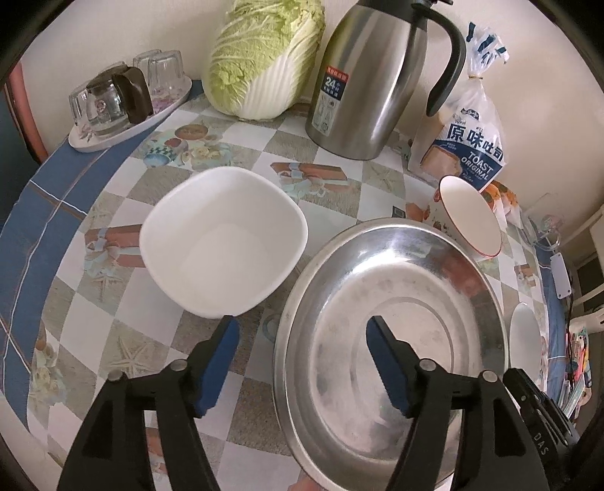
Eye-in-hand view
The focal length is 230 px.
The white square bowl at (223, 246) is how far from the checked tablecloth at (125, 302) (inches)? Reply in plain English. A string stretched from the checked tablecloth at (125, 302) to the white square bowl at (223, 246) would measure 4.4 in.
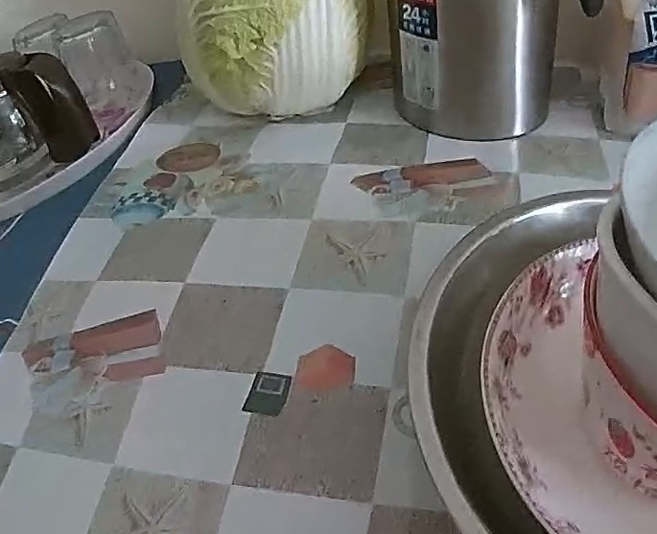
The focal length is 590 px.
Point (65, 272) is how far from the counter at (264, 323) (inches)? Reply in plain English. A string stretched from the counter at (264, 323) to point (65, 272) would measure 6.4 in.
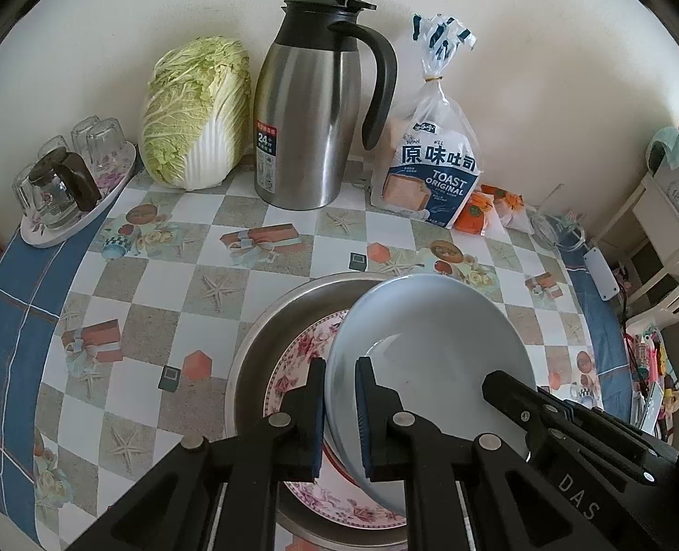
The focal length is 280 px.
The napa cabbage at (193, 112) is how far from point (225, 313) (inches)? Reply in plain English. A string stretched from point (225, 313) to the napa cabbage at (193, 112) would measure 8.9 in.
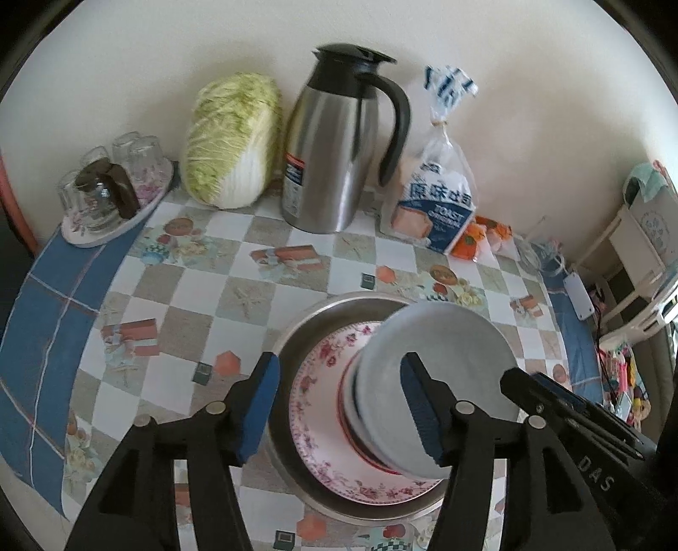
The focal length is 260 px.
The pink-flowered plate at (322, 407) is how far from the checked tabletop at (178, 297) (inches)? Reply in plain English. A string stretched from the checked tabletop at (178, 297) to the pink-flowered plate at (322, 407) would measure 8.9 in.
